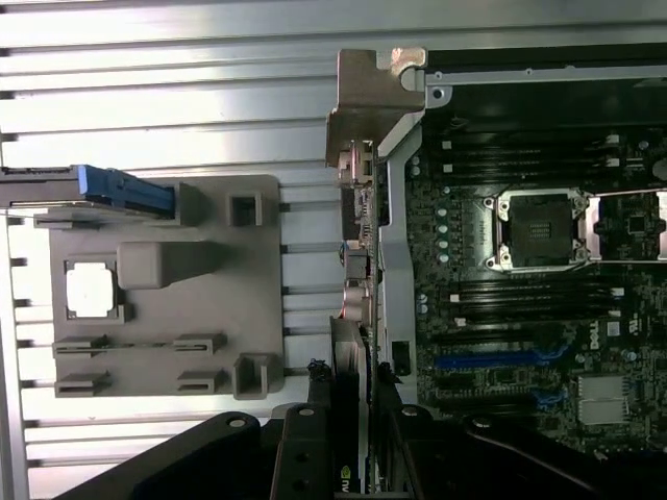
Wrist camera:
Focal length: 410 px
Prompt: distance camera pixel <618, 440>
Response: About 382 millimetres

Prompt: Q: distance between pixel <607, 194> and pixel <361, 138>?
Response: About 333 millimetres

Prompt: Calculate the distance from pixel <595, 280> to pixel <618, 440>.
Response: About 154 millimetres

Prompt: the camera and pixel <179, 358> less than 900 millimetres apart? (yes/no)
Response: Yes

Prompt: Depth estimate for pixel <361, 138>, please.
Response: About 138 millimetres

